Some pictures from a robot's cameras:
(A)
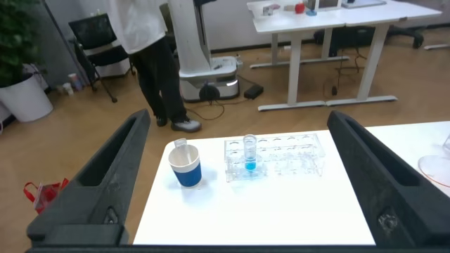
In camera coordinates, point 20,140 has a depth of 2.15 m.
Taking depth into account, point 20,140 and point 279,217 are 2.63 m apart.
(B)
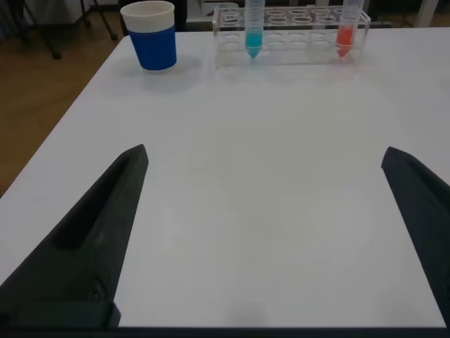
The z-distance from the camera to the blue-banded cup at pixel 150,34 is 0.44 m.
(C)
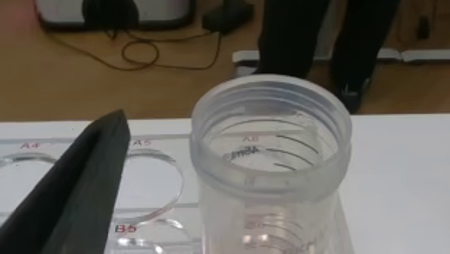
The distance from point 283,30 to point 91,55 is 0.79 m.
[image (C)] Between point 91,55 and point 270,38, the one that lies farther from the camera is point 91,55.
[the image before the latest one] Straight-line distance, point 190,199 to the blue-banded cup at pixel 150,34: 0.27 m.
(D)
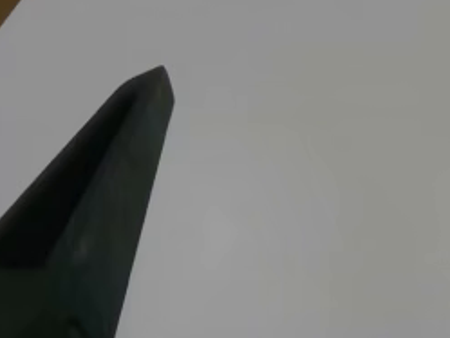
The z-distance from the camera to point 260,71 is 0.36 m.
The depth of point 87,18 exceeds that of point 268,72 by 0.07 m.
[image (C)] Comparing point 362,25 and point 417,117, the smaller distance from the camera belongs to point 417,117.
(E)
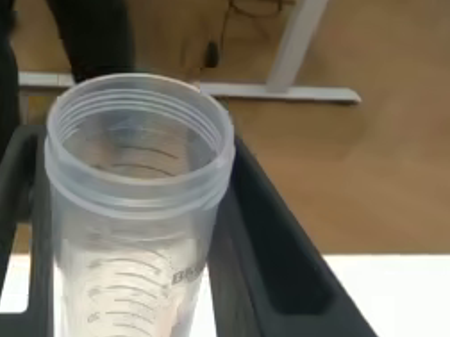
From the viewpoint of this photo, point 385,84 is 2.16 m away.
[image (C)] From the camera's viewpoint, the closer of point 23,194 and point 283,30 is point 23,194.
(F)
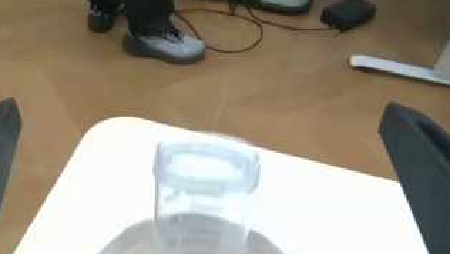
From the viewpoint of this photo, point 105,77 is 1.42 m away.
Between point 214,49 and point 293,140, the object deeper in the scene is point 214,49.
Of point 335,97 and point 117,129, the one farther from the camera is point 335,97.
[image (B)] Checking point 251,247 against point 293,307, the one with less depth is point 293,307.
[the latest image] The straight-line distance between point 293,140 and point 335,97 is 0.25 m.
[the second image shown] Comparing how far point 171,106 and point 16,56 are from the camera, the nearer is point 171,106.
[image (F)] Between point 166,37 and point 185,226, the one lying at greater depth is point 166,37.
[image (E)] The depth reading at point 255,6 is 2.38 m.
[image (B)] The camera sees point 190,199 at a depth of 0.30 m.
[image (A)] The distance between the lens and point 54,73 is 2.85 m.
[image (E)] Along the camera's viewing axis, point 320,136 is 1.82 m out.
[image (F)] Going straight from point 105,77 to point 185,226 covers 1.34 m.
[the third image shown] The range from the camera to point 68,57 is 1.69 m.
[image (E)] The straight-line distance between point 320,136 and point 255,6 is 0.80 m.
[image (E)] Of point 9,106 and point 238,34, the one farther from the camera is point 238,34.
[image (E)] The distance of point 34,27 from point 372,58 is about 1.23 m.
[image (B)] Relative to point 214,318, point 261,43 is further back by 0.26 m.
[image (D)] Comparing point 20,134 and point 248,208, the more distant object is point 20,134.
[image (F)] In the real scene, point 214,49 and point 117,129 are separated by 1.33 m, point to point.
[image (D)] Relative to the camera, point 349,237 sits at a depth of 0.27 m.
